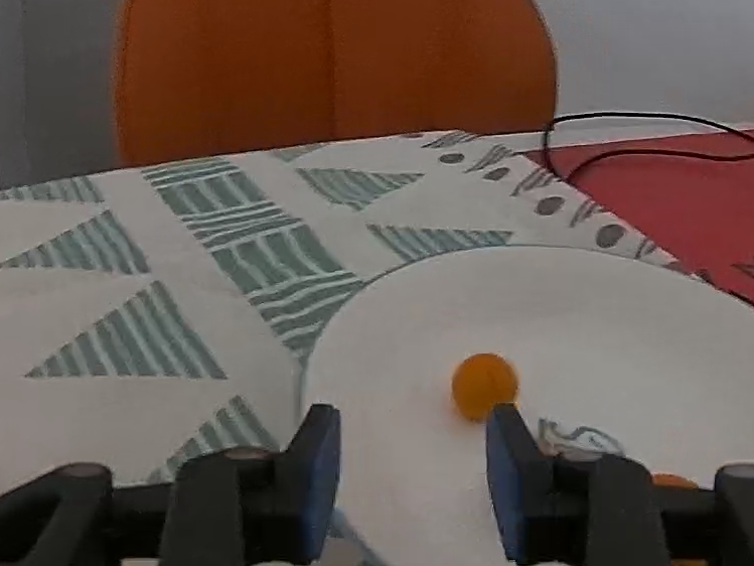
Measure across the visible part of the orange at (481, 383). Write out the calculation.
Physical span ~ 2.4 cm
Edge pixels: (454, 401), (511, 366)
Span in the image = sqrt((511 - 454)**2 + (401 - 366)**2) = 67 px
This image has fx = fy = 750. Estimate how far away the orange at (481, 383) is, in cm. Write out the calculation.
Depth = focal length * physical span / span in the image = 750 * 2.4 / 67 = 26.9 cm
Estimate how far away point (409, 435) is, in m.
0.247
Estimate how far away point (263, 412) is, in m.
0.264
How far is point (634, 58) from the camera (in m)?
1.009
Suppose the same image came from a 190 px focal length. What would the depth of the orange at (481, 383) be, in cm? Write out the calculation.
Depth = focal length * physical span / span in the image = 190 * 2.4 / 67 = 6.8 cm
